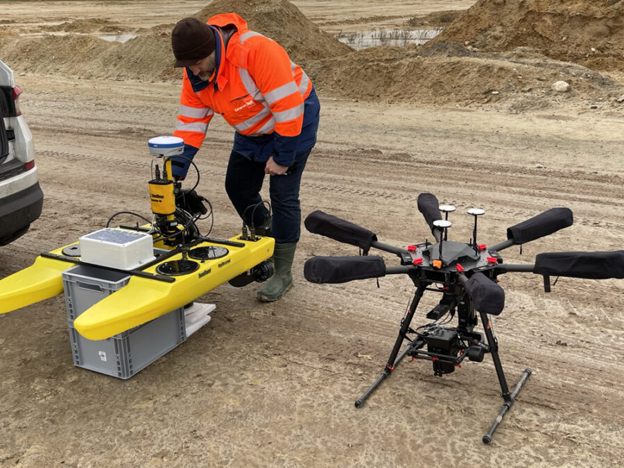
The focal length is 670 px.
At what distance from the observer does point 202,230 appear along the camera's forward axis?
6167mm

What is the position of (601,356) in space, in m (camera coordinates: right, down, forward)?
(1.67, 0.71, 3.88)

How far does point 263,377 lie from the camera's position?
12.1ft

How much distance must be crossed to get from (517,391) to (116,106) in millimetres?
11798

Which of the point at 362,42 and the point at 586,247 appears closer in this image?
the point at 586,247

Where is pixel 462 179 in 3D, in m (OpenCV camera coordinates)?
(1.79, -0.65, 7.99)

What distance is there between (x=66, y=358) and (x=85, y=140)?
7034mm

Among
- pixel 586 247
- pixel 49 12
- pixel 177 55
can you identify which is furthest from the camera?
pixel 49 12

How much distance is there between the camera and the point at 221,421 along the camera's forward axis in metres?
3.30

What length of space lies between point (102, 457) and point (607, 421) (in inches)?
94.6

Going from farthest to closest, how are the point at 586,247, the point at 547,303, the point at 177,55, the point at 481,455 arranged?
the point at 586,247 > the point at 547,303 > the point at 177,55 > the point at 481,455

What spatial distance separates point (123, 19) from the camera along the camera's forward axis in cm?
3100

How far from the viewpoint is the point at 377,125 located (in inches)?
450

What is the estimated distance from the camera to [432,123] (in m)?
11.7

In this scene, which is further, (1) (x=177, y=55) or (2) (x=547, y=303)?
(2) (x=547, y=303)

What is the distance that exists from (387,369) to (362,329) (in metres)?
0.65

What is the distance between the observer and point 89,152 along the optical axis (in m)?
9.41

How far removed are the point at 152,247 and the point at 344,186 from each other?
13.7ft

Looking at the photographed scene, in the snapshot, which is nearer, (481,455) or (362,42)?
(481,455)

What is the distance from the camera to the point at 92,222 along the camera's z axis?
20.8 ft

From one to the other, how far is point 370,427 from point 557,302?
6.58 feet

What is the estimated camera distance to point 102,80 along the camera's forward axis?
1797cm

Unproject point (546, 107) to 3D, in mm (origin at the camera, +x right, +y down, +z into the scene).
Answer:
(4303, -2320, 12351)
